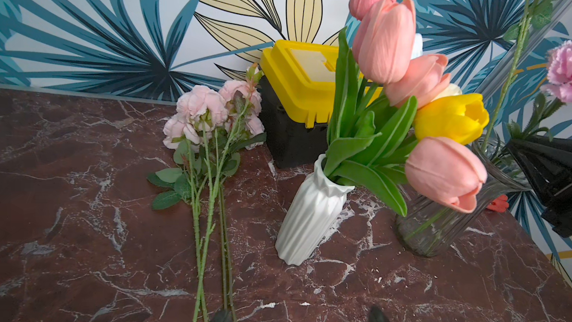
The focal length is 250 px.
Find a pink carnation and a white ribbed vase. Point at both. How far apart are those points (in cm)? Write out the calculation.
Pink carnation: at (232, 85), depth: about 44.6 cm
White ribbed vase: at (319, 199), depth: about 28.9 cm
Gap across the image: about 22.5 cm
Depth gap = 44.6 - 28.9 = 15.7 cm
Distance = sqrt(gap across the image^2 + depth gap^2) = sqrt(22.5^2 + 15.7^2) = 27.4 cm
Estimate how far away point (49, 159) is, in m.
0.38
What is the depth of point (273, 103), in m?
0.45
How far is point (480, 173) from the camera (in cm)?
13.5
